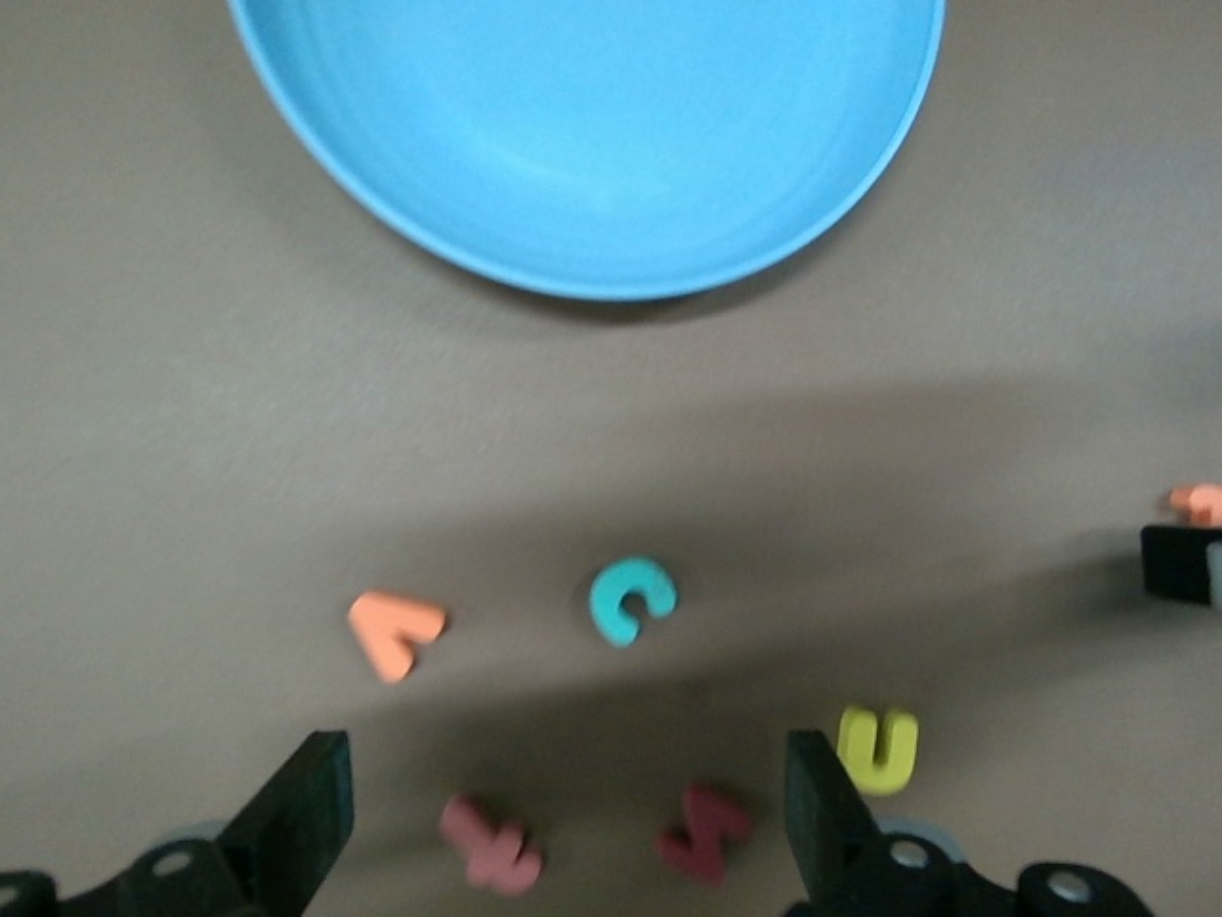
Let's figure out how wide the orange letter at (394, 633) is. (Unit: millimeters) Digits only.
23
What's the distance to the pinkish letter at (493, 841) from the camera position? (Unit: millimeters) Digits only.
215
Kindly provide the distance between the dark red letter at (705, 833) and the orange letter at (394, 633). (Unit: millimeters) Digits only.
112
